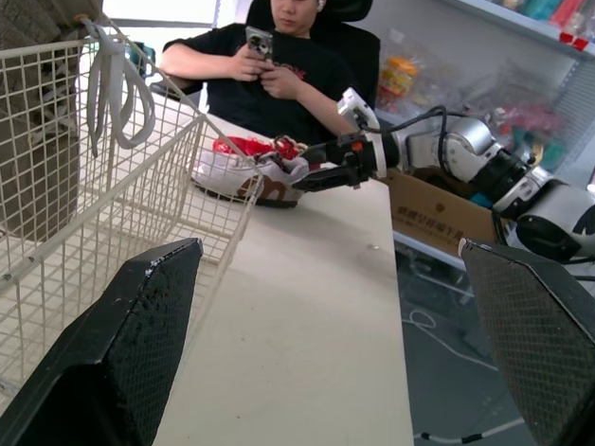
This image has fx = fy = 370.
* **more distant of the point at (132, 345) / the point at (225, 341):** The point at (225, 341).
* **the point at (344, 146) farther than the point at (48, 171) by:** 225 mm.
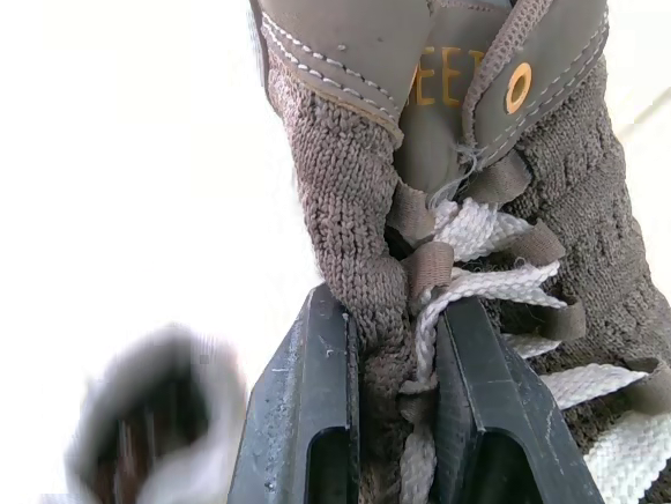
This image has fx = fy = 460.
* **more distant of the point at (296, 420) / the point at (633, 406):** The point at (633, 406).
